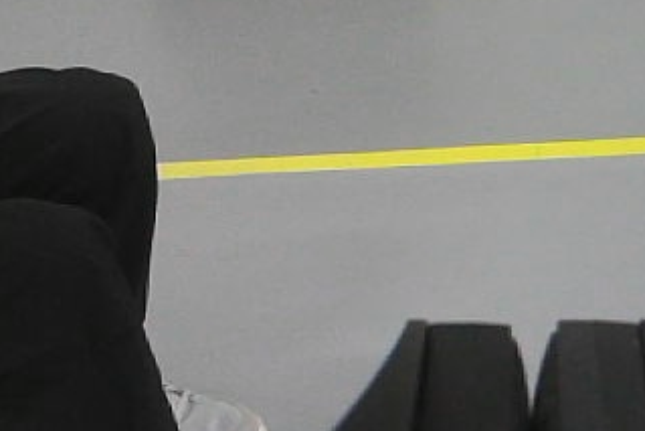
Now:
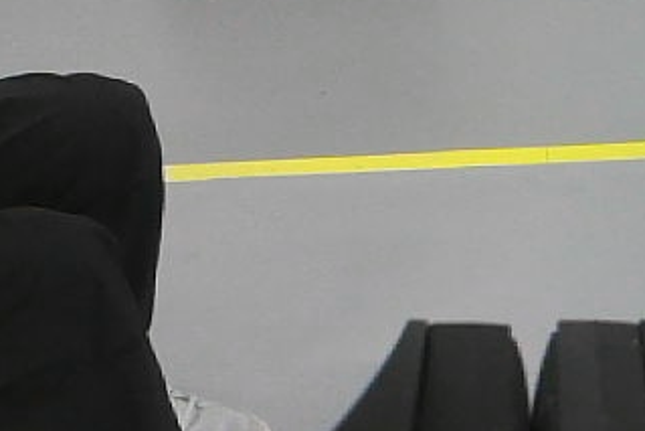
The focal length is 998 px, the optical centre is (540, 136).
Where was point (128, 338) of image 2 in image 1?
[123, 330]
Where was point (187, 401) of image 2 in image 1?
[180, 395]
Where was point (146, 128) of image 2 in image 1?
[140, 122]
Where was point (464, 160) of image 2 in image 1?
[455, 157]
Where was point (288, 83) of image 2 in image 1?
[280, 82]
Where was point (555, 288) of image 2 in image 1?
[551, 286]
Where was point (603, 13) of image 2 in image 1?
[594, 11]
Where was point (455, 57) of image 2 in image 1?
[447, 55]
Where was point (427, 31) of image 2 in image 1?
[419, 29]
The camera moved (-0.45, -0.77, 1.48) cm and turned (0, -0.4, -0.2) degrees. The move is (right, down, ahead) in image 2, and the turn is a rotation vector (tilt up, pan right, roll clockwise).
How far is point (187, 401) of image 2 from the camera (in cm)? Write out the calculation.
Same point in image 1: (180, 395)
Lens distortion: small
Corrected for the turn = (180, 395) rotated by (0, 0.4, 0.2) degrees = (187, 393)
Parallax in y = 393 - 401 = -8 px, too small to triangulate
Depth by eye ≈ 120.6 cm
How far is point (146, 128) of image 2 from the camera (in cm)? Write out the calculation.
Same point in image 1: (140, 122)
Lens distortion: small
Corrected for the turn = (140, 122) rotated by (0, 0.4, 0.2) degrees = (148, 121)
Parallax in y = 121 - 128 = -7 px, too small to triangulate
Depth by eye ≈ 96.0 cm
